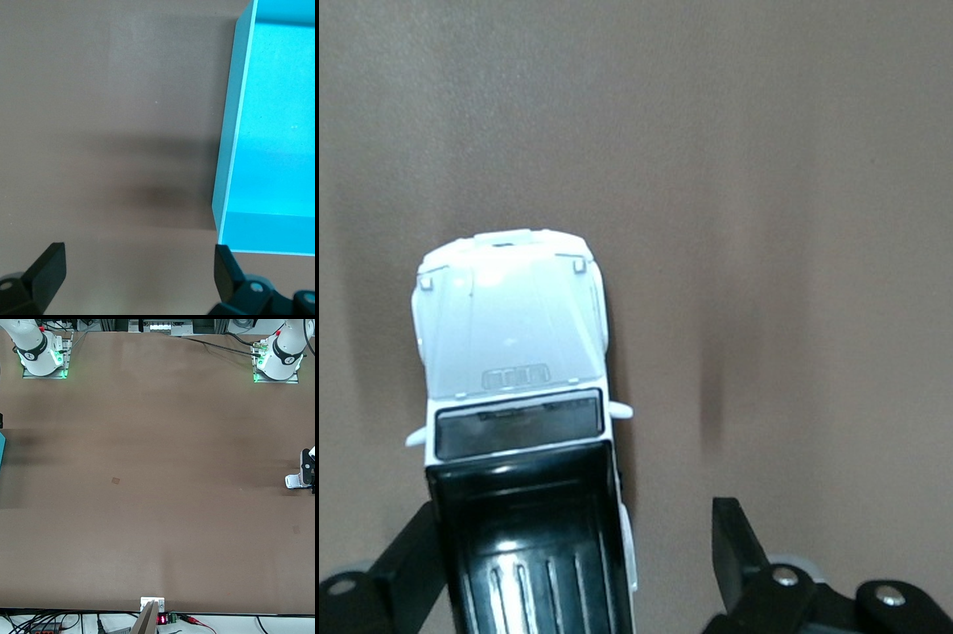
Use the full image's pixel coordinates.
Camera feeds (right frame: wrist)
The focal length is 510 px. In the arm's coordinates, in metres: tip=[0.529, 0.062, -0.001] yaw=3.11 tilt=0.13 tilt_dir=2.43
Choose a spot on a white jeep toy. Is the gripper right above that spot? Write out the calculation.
White jeep toy: pixel (510, 351)
Going straight down, the gripper lands at: (584, 515)
Offset right in the image ≈ -0.018 m
Offset up in the image ≈ 0.061 m
Image right, in the arm's axes = (cos(yaw), sin(yaw)) = (cos(3.11), sin(3.11)) = (-1.000, 0.032)
Image up, in the arm's axes = (-sin(yaw), cos(yaw)) = (-0.032, -1.000)
Move = offset right × image right + offset up × image up = -0.018 × (-1.000, 0.032) + 0.061 × (-0.032, -1.000) = (0.016, -0.062) m
New position = tip + move = (0.529, 0.062) + (0.016, -0.062) = (0.545, 0.000) m
Length of the move = √(0.016² + (-0.062)²) = 0.064 m
Lined up (within 0.02 m)? 0.064 ≥ 0.02, so no
